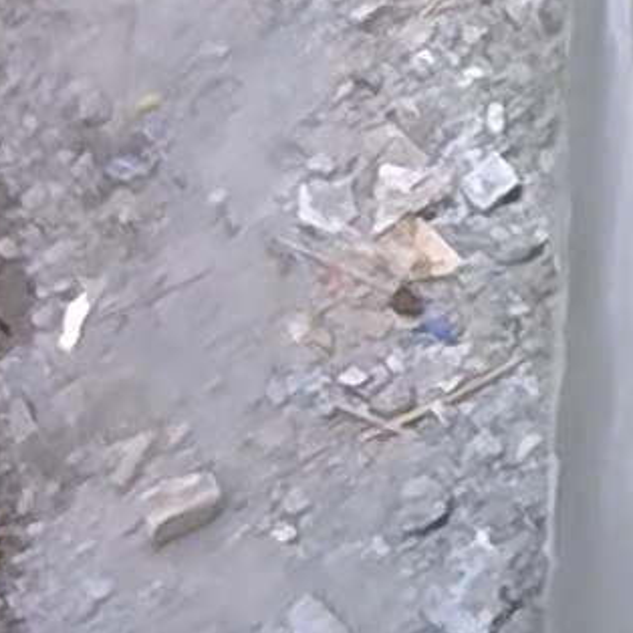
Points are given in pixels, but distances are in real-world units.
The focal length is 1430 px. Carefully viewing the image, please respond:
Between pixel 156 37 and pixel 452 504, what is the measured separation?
102.4 cm

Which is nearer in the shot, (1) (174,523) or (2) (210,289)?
(1) (174,523)

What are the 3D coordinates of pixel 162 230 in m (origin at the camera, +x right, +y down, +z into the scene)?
(-0.229, -0.127, 2.113)

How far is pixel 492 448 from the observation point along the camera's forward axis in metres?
1.827

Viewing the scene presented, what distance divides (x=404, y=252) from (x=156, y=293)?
0.361 metres

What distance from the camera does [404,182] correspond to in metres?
2.170

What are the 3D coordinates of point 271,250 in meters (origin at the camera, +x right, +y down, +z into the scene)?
(-0.066, -0.094, 2.050)

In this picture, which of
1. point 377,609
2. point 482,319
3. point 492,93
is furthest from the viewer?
point 492,93

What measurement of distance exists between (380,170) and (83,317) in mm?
517

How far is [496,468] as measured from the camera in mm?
1803

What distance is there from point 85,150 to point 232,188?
254 millimetres

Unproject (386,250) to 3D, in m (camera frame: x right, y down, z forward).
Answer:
(0.099, -0.094, 2.074)

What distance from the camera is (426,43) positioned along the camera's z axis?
243.2cm

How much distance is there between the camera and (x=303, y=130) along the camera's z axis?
7.465 ft

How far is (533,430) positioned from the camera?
6.059 ft

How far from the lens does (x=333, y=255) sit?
2.071 metres

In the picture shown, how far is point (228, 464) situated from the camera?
1824 millimetres

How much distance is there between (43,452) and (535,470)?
62.7 centimetres

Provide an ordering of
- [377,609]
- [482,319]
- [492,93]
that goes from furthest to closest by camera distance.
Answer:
[492,93]
[482,319]
[377,609]

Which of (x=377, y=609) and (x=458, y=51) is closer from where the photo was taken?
(x=377, y=609)

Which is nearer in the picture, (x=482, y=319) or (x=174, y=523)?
(x=174, y=523)

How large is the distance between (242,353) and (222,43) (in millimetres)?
695

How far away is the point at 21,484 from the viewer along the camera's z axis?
1.801 metres
